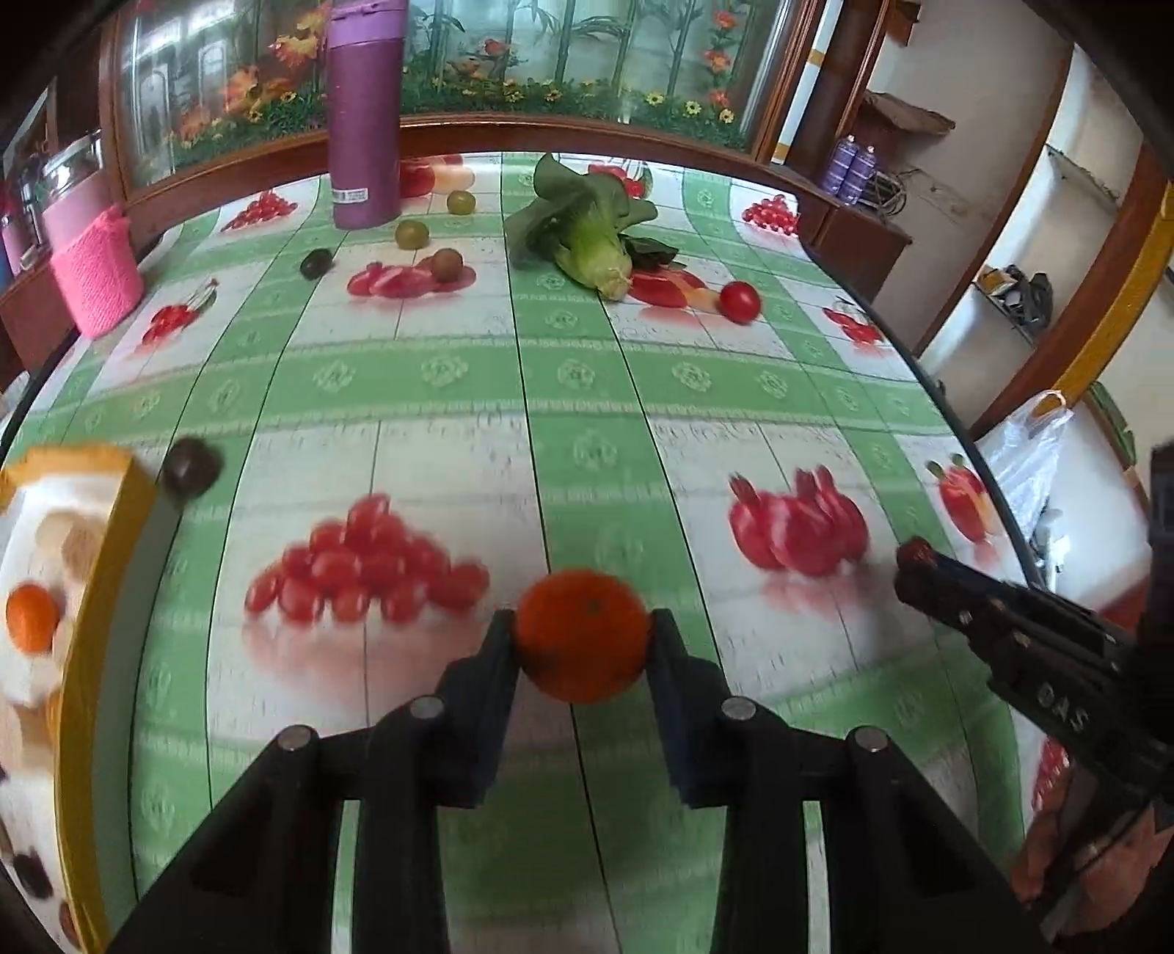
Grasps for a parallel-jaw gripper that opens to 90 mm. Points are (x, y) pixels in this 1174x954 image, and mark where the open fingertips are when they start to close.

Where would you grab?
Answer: [[421, 262], [474, 285]]

